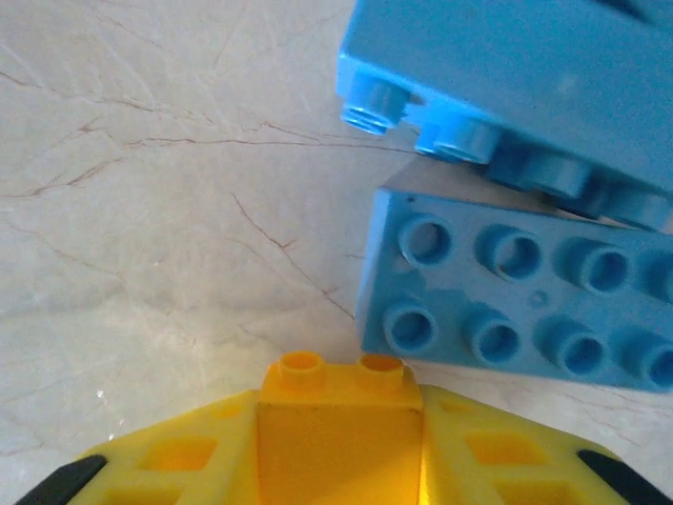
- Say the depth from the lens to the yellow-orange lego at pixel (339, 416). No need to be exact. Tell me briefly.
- I'd estimate 3 in.
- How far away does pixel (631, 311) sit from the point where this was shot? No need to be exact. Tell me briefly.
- Around 3 in.
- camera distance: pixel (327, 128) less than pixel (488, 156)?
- Nope.
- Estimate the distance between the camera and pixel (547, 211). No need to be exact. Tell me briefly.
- I'd estimate 4 in.
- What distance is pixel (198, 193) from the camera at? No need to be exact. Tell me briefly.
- About 4 in.
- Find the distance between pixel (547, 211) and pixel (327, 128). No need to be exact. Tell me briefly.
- My estimate is 2 in.
